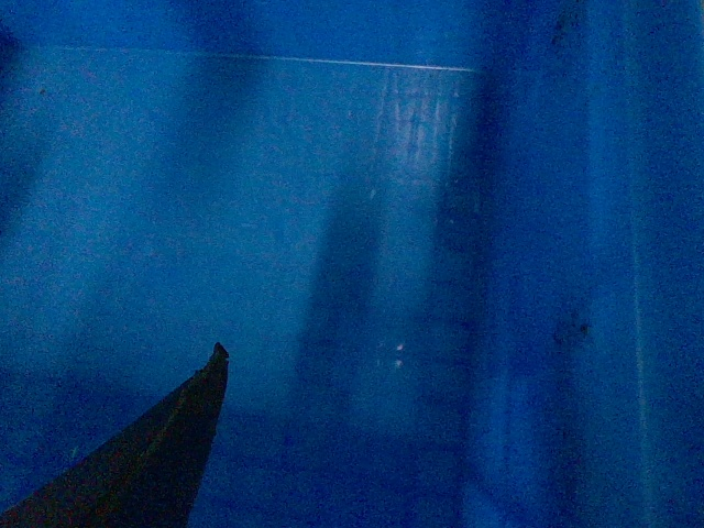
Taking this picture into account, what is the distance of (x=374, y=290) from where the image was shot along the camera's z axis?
24.7cm

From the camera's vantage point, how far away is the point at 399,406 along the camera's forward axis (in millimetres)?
226

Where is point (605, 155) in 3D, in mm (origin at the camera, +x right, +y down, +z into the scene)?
(50, -24, 89)

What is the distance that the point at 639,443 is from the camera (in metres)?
0.067

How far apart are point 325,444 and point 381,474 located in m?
0.031

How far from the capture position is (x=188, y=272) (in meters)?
0.264

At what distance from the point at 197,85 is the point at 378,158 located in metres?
0.143

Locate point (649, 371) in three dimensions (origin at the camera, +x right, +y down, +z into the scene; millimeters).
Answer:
(45, 15, 68)

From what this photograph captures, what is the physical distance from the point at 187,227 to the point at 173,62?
0.132m

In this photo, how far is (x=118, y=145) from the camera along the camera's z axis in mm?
299

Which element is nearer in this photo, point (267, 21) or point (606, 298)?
point (606, 298)

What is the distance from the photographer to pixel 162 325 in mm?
254

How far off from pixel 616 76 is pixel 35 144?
360mm

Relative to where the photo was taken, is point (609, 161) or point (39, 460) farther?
point (39, 460)

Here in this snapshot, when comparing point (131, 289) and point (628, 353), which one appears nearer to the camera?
point (628, 353)

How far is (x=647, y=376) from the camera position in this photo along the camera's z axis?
0.068 m

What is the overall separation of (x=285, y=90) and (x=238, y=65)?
1.70 inches

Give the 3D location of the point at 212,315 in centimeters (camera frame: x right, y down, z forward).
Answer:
(-8.5, 2.4, 25.3)

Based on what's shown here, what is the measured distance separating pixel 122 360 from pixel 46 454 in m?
0.061

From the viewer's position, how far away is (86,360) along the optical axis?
0.254m

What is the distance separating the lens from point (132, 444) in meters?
0.075
